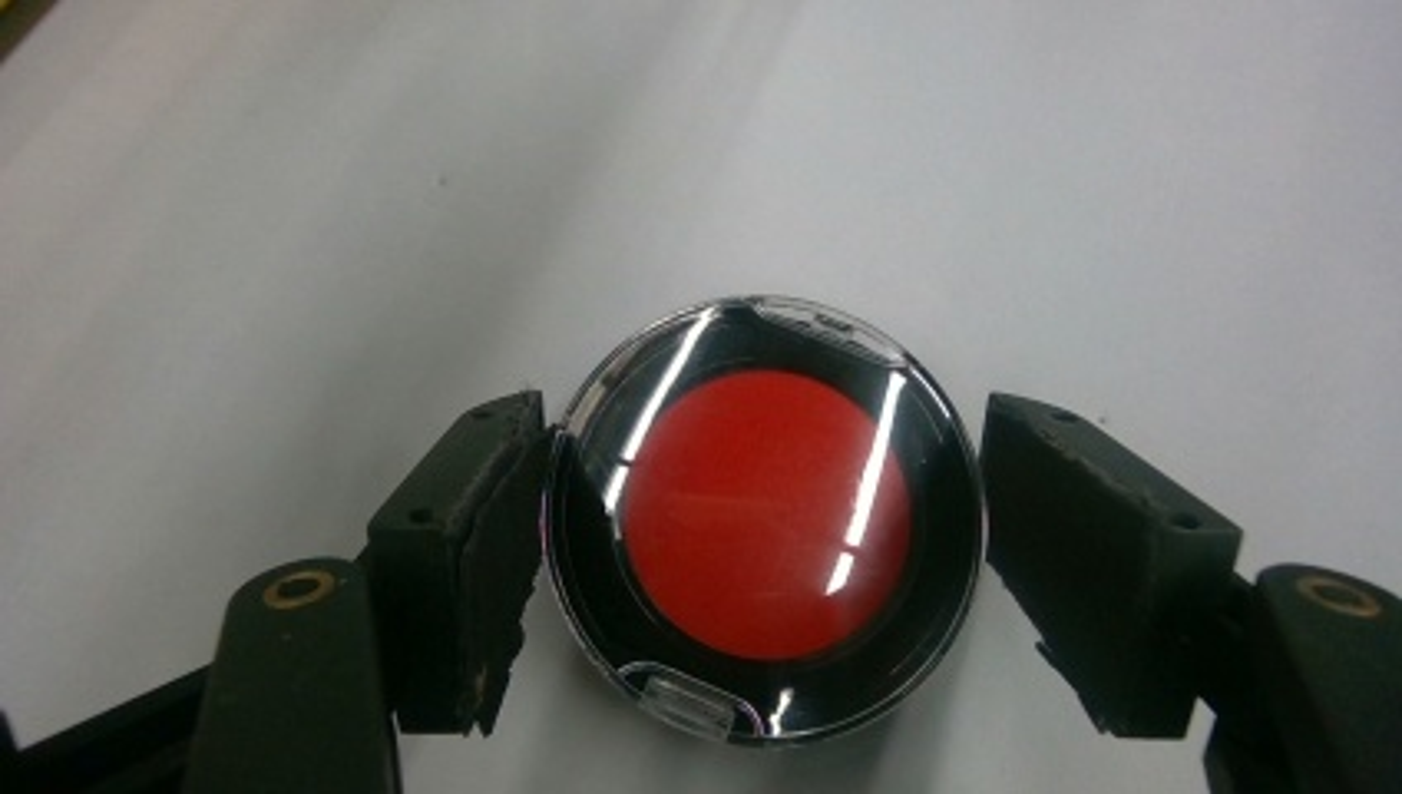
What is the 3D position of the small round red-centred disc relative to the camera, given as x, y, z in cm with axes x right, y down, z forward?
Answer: (0.8, 2.0, 8.6)
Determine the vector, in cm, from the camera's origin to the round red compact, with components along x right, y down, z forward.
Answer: (0.8, 1.2, 8.8)
